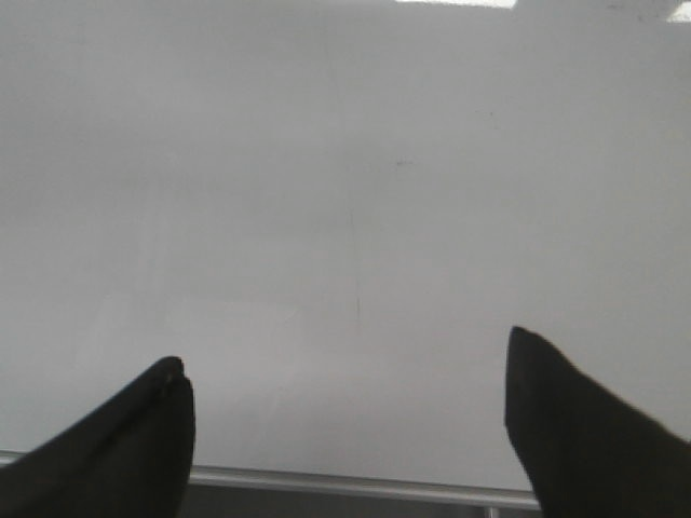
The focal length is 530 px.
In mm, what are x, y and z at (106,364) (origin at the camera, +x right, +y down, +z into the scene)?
(-162, 81, 368)

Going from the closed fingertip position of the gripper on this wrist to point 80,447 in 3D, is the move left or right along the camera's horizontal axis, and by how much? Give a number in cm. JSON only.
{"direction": "left", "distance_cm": 4.1}

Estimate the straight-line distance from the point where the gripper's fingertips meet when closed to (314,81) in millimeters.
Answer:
207

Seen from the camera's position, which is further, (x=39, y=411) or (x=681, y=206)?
(x=39, y=411)

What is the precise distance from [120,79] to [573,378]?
276mm

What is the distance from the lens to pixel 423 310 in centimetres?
33.9

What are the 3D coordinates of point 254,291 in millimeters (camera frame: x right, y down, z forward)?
(-56, 29, 339)

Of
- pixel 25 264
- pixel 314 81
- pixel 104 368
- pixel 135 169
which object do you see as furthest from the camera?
pixel 104 368

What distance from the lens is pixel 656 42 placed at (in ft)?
0.890

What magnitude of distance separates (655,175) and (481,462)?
9.02 inches

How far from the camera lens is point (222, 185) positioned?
0.311 m

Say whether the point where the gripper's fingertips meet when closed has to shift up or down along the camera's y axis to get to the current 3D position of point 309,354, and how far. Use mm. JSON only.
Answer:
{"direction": "down", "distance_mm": 41}

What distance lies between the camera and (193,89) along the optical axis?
289 mm

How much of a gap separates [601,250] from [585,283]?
22mm

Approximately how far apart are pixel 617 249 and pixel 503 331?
8.3 cm

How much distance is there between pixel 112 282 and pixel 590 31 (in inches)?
12.17

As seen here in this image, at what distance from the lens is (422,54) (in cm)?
27.7

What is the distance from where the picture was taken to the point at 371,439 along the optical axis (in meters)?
0.385

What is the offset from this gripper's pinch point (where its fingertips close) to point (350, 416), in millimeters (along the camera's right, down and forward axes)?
(3, 88, 261)

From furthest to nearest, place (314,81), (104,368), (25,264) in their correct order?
1. (104,368)
2. (25,264)
3. (314,81)

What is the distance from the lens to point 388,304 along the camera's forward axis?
13.32 inches

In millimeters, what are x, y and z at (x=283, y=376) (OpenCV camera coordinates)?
(-40, 89, 365)

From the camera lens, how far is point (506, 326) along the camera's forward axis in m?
0.341

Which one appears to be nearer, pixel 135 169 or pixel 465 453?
pixel 135 169

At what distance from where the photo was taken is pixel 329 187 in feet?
1.010

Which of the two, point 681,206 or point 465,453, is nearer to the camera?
point 681,206

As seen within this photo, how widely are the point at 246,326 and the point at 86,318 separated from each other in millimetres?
106
